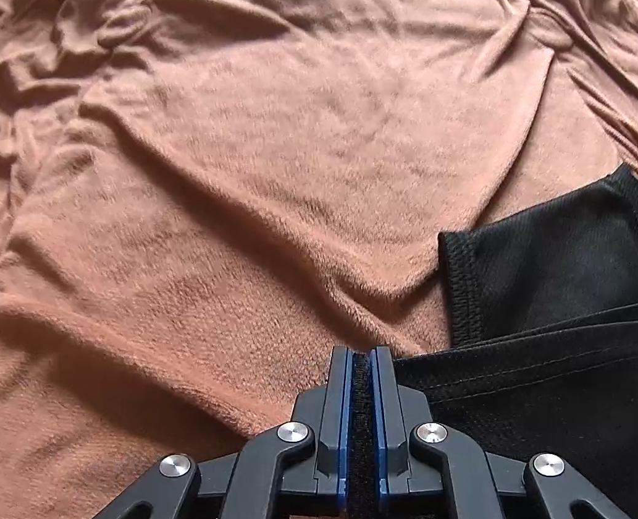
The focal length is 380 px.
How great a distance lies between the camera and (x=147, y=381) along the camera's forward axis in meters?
0.118

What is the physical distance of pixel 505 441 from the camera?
4.01 inches

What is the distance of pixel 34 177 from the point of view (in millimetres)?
188

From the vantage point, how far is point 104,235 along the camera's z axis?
16.3 cm

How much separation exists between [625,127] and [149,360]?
0.316 metres

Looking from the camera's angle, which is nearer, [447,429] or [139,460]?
[447,429]

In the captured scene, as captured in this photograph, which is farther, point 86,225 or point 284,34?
point 284,34

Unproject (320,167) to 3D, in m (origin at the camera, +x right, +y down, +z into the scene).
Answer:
(0.000, -0.043, 0.177)

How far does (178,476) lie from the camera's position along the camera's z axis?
0.210 ft

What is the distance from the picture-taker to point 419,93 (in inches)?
8.29

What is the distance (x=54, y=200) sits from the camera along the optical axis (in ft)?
0.580

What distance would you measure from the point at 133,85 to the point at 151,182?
10.6 cm

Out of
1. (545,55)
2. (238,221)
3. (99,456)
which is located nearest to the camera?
(99,456)

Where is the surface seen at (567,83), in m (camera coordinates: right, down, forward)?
(0.189, -0.139, 0.227)

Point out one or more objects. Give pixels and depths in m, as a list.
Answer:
- brown blanket [262,138]: 0.190 m

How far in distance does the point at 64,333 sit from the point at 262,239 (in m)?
0.092

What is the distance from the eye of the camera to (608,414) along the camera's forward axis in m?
0.101

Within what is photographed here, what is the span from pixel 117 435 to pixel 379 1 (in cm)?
33.5
